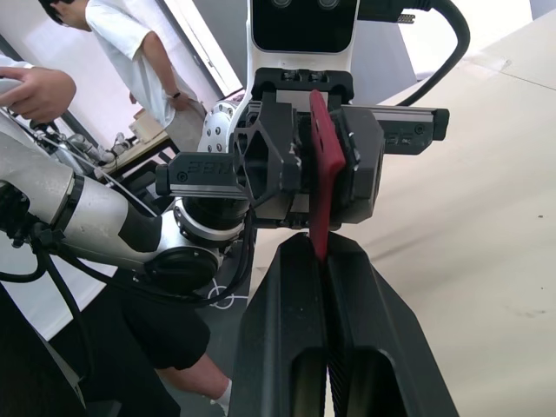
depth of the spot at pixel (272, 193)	75 mm
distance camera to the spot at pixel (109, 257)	283 mm
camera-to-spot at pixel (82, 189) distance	269 mm
